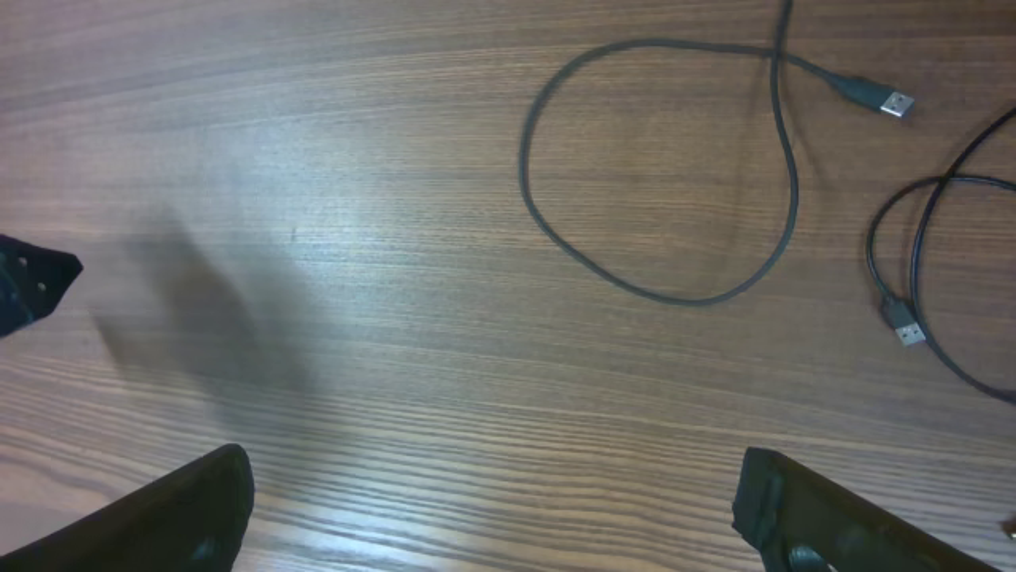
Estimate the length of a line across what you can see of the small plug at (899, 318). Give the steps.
Actual span: about 3.2 cm
Endpoints: (890, 297), (911, 343)
Span in pixels = sqrt((911 - 890)^2 + (343 - 297)^2) = 51 px
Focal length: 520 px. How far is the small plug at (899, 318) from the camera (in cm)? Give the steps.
Distance = focal length * actual span / span in pixels = 520 * 3.2 / 51 = 32.6 cm
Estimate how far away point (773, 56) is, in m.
0.35
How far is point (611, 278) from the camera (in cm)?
37.3
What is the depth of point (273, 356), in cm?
44.4
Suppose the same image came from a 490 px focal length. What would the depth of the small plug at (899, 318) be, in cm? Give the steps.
Distance = focal length * actual span / span in pixels = 490 * 3.2 / 51 = 30.7 cm
